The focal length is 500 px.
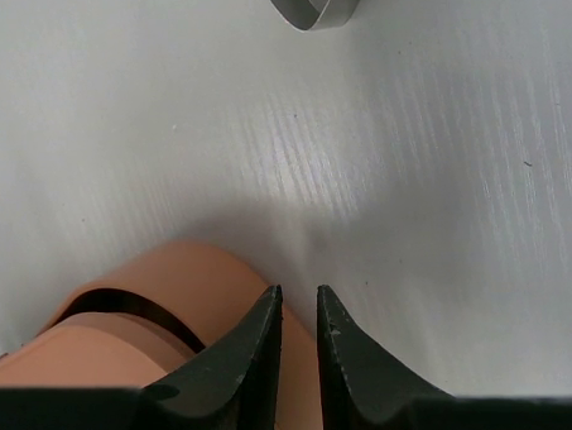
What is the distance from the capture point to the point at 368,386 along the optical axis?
0.076m

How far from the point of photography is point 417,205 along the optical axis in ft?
0.466

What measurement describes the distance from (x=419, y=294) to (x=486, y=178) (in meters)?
0.042

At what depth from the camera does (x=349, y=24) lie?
0.441 feet

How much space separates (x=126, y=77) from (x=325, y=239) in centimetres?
8.9

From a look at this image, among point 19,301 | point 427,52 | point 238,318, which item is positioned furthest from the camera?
point 19,301

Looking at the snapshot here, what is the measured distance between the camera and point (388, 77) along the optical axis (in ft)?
0.439

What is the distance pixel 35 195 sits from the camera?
0.718 ft

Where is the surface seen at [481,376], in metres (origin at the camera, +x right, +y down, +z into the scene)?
(0.061, 0.050, 0.150)

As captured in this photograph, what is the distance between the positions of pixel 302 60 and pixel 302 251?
61 mm

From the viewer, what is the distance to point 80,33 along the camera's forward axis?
17.8 centimetres

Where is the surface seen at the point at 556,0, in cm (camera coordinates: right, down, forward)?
(6.2, -4.9, 11.1)

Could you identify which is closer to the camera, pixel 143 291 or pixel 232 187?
pixel 143 291

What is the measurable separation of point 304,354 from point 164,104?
3.85 inches

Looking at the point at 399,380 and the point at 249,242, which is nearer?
the point at 399,380

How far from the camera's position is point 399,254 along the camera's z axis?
150 mm

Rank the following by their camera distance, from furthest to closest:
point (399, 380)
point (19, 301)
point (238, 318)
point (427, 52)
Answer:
point (19, 301) → point (238, 318) → point (427, 52) → point (399, 380)

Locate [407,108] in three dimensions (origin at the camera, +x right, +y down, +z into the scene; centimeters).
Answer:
(3.3, -2.9, 13.4)

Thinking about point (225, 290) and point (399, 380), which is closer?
point (399, 380)

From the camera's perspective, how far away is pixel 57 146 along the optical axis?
0.202m

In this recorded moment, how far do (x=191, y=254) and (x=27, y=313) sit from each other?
5.28 inches

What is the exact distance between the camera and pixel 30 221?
0.227 meters

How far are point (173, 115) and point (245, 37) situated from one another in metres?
0.039
